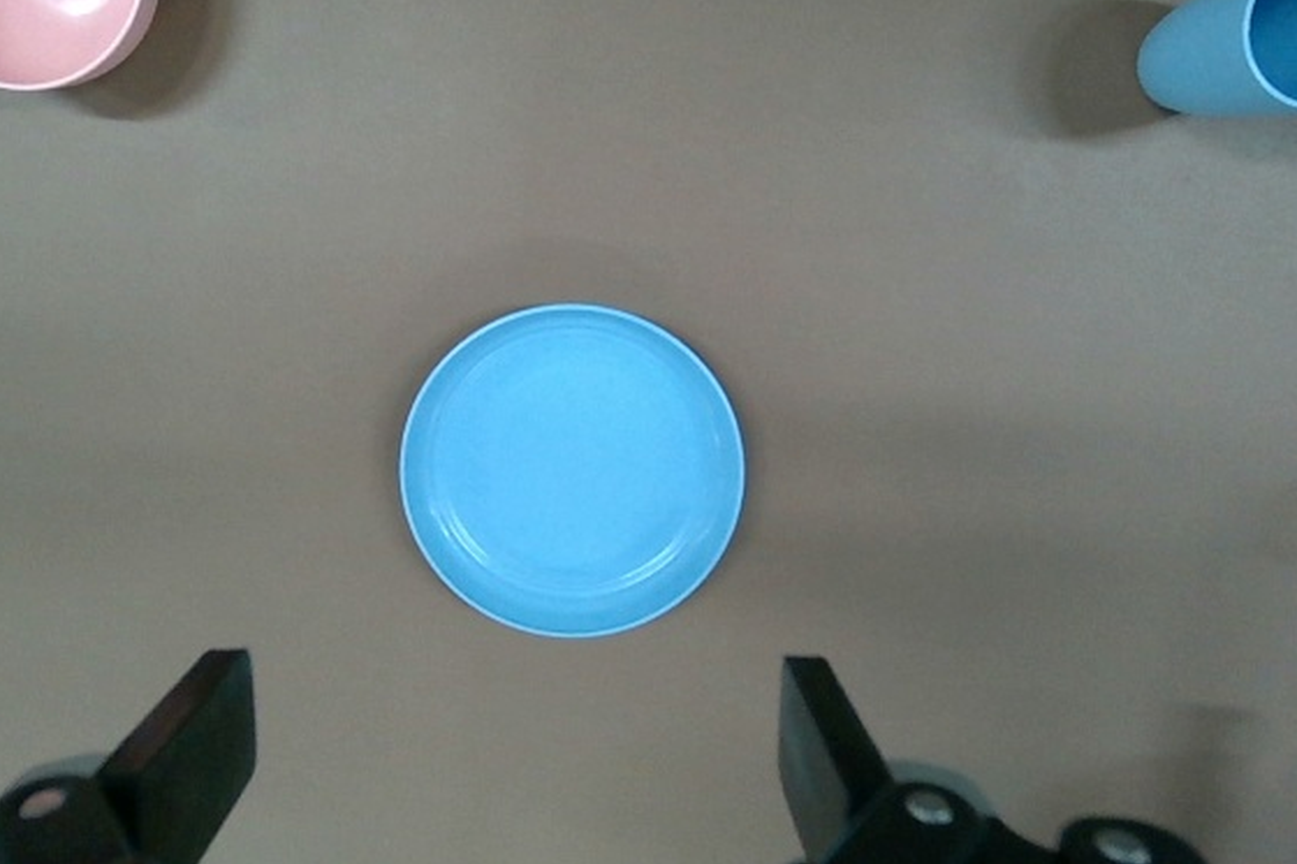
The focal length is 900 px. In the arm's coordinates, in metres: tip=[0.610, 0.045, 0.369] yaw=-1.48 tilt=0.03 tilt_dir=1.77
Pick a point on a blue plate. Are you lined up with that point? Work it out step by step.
Blue plate: at (573, 473)
Going straight down, the gripper lands at: (580, 379)
Error right in the picture ≈ -0.005 m
Error up in the picture ≈ -0.057 m
Picture right, in the arm's axes = (cos(yaw), sin(yaw)) = (cos(-1.48), sin(-1.48)) = (0.091, -0.996)
Picture up, in the arm's axes = (-sin(yaw), cos(yaw)) = (0.996, 0.091)
Move = error right × picture right + error up × picture up = -0.005 × (0.091, -0.996) + (-0.057) × (0.996, 0.091) = (-0.057, 0.000) m
Goal = tip + move = (0.610, 0.045) + (-0.057, 0.000) = (0.553, 0.045) m
Length of the move = √((-0.057)² + 0.000²) = 0.057 m
Lined up (within 0.02 m)? 0.057 ≥ 0.02, so no
